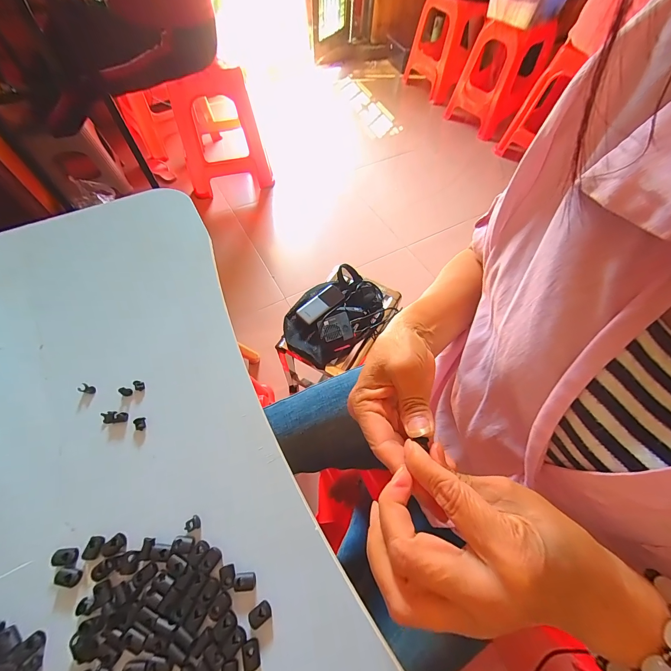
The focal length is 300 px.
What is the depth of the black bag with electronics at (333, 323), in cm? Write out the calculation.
Endpoints: (290, 350), (375, 284)
Actual size: about 27.6 cm
Size in pixels = sqrt((375 - 290)^2 + (350 - 284)^2) = 108 px
Distance = focal length * actual size / size in pixels = 300 * 27.6 / 108 = 76.7 cm
